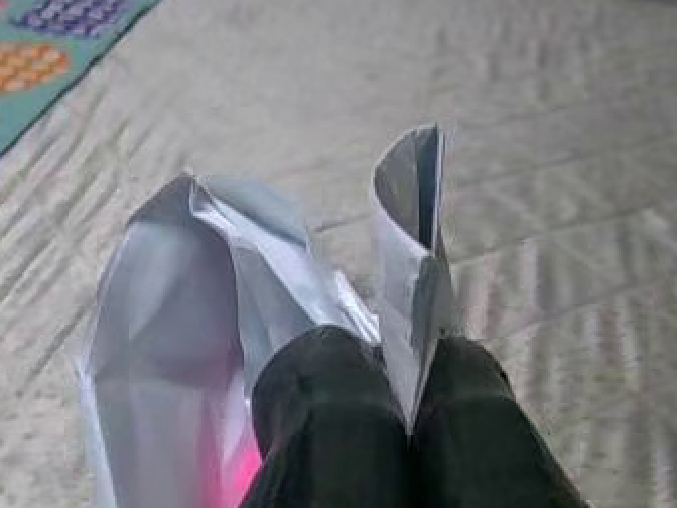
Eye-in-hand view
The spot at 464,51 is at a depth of 41.7 inches.
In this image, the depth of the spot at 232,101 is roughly 35.5 inches.
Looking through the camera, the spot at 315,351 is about 3.5 inches away.
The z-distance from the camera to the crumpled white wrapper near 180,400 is 5.1 inches.
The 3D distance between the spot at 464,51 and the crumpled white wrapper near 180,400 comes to 38.9 inches.
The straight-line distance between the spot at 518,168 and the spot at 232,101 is 12.2 inches.
